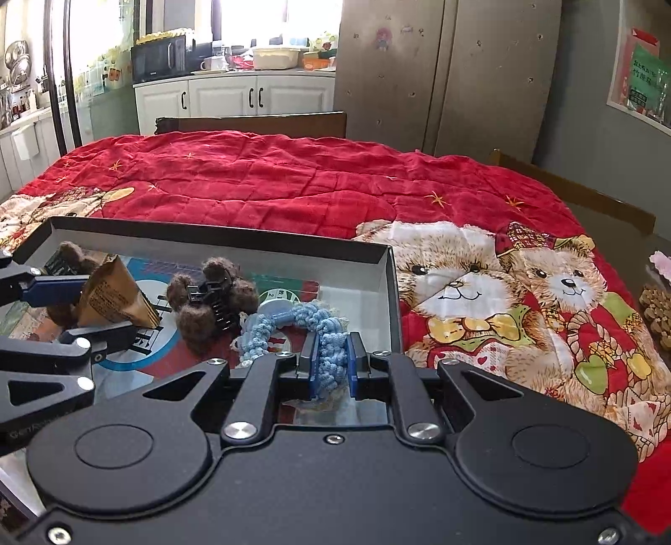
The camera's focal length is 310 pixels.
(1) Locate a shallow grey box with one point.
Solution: (390,289)
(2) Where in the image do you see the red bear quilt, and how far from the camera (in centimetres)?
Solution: (294,185), 35 cm
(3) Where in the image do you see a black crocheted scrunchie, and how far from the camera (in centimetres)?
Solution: no black crocheted scrunchie in view
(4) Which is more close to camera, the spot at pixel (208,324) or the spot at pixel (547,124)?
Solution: the spot at pixel (208,324)
